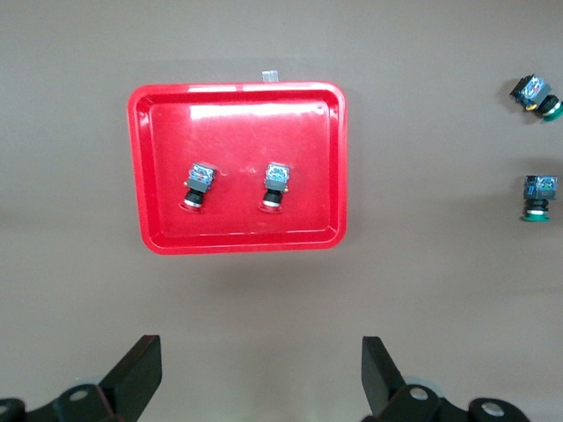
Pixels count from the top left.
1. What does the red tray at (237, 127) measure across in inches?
13.0 inches
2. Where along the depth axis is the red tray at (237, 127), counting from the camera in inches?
21.4 inches
